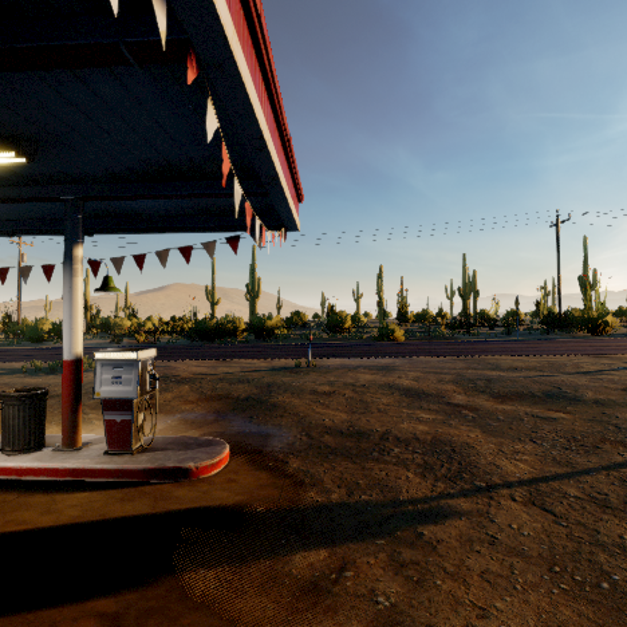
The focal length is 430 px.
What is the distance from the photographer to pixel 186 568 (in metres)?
3.94

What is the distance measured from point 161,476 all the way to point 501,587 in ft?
13.9

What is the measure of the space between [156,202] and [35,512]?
5136mm

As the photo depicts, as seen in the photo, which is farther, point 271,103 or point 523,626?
point 271,103

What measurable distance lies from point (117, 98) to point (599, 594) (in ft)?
19.5

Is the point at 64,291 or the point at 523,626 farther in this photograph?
the point at 64,291

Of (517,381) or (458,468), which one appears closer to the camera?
(458,468)

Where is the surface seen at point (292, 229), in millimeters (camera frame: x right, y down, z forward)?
(-441, -1745, 8786)

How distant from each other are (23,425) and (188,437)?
2420 mm

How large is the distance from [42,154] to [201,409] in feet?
20.2

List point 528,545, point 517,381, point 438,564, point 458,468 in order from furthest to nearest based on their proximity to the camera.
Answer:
point 517,381, point 458,468, point 528,545, point 438,564

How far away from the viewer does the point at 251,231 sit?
8591 mm

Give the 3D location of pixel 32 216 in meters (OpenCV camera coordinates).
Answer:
(-5.79, -2.01, 8.60)

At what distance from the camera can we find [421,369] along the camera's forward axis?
14249 millimetres

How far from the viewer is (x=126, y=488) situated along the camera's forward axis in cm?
560

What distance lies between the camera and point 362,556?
13.4 ft

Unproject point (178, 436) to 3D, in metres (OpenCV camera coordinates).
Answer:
(-2.30, 2.07, 7.30)

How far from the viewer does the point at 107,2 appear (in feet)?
8.86

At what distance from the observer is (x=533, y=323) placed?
43593mm

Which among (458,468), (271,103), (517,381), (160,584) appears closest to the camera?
(160,584)

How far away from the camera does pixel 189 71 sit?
276 centimetres

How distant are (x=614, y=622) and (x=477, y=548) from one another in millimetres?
1114

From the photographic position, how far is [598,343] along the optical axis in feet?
69.5
